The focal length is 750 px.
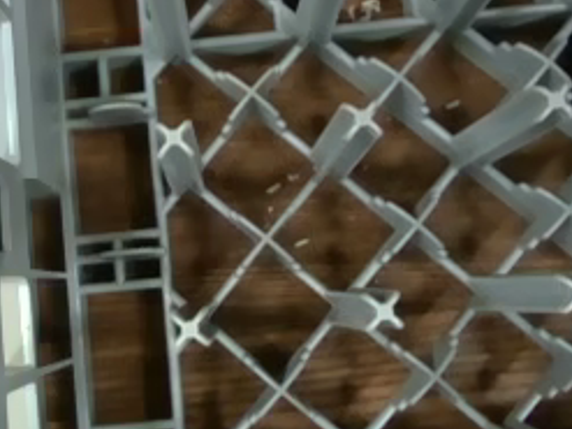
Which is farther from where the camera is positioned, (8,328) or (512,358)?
(512,358)

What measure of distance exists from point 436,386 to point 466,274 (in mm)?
42

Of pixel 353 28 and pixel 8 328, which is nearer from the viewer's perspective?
pixel 8 328

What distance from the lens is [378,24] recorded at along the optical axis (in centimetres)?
29.1

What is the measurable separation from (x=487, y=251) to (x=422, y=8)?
95 millimetres

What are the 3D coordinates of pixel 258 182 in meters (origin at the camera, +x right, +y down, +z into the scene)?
(-0.012, -0.012, 0.292)

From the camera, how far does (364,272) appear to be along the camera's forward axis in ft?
0.94

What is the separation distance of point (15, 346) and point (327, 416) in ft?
0.41

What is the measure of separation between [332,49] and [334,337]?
0.355 feet

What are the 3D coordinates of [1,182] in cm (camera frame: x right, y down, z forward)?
(-8.4, -1.0, 21.3)

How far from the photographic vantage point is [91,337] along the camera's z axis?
282 mm

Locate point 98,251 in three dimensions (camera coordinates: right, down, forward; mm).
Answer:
(-73, 14, 284)

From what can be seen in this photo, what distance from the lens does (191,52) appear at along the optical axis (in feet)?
0.93

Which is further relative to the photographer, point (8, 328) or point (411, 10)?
point (411, 10)

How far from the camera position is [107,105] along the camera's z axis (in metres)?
0.28

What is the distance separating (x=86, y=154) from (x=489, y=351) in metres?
0.17

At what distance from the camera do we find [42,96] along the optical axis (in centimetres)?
25.8

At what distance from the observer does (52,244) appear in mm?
276

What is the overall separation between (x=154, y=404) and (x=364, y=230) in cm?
10.4

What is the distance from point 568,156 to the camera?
302 mm

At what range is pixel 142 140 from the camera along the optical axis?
29.1 cm
